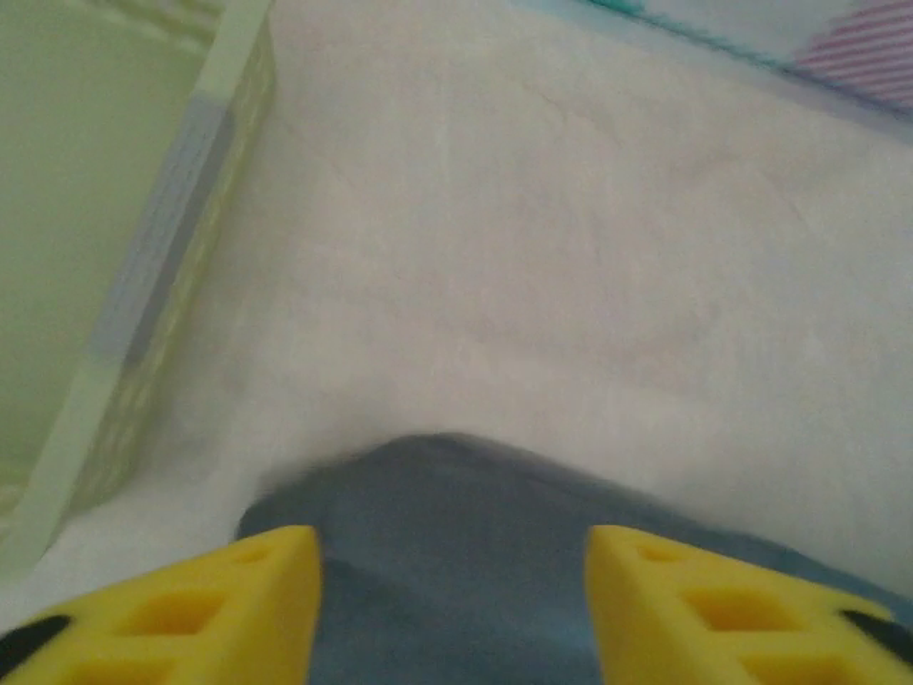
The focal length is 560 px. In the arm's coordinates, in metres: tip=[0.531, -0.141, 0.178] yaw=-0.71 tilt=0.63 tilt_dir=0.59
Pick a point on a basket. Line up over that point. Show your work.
Basket: pixel (134, 100)
Spot straight below the gripper: (383, 481)
Offset right in the image ≈ -0.106 m
Offset up in the image ≈ 0.158 m
Image right, in the arm's axes = (cos(yaw), sin(yaw)) = (cos(-0.71), sin(-0.71)) = (0.758, -0.652)
Image up, in the arm's axes = (-sin(yaw), cos(yaw)) = (0.652, 0.758)
Move = offset right · image right + offset up · image up = -0.106 · (0.758, -0.652) + 0.158 · (0.652, 0.758) = (0.023, 0.189) m
Target = tip + move = (0.531, -0.141) + (0.023, 0.189) = (0.554, 0.048) m
Length of the move = √(0.023² + 0.189²) = 0.190 m
Lined up before the move (within 0.02 m)? 0.190 ≥ 0.02, so no
